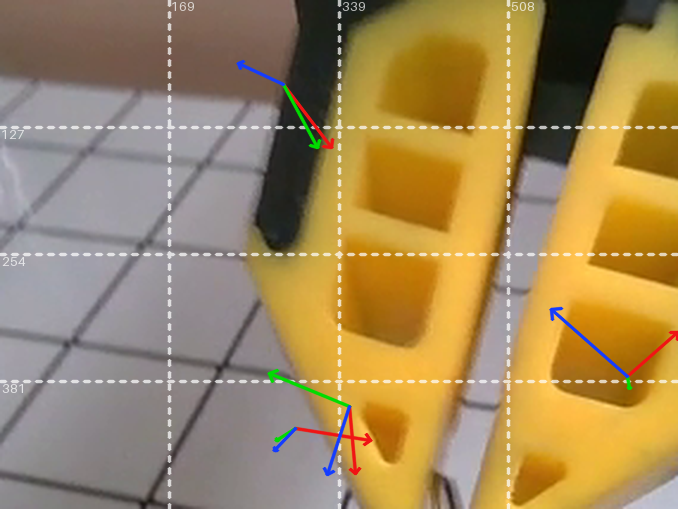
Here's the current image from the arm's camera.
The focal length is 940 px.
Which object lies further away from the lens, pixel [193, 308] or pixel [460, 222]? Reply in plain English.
Pixel [193, 308] is further away.
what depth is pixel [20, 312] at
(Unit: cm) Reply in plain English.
Around 61.6 centimetres.
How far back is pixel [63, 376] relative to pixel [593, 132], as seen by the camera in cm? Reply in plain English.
Roughly 46.7 centimetres farther from the camera.
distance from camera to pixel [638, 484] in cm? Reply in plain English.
9.9 centimetres.
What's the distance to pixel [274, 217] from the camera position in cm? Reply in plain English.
The camera is 10.4 centimetres from pixel [274, 217].
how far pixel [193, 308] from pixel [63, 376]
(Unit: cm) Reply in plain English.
My estimate is 8.8 centimetres.
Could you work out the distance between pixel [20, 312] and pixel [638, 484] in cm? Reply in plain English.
Straight line: 56.7 centimetres.
